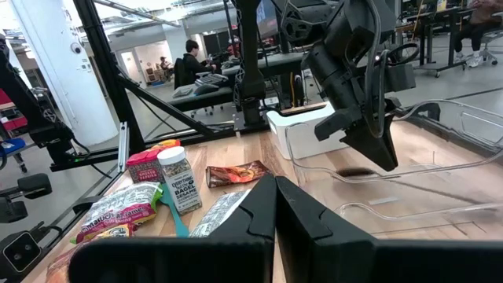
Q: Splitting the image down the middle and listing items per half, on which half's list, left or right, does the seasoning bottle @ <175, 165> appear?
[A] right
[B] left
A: [B] left
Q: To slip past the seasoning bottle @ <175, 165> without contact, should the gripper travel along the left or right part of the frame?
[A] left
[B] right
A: [B] right
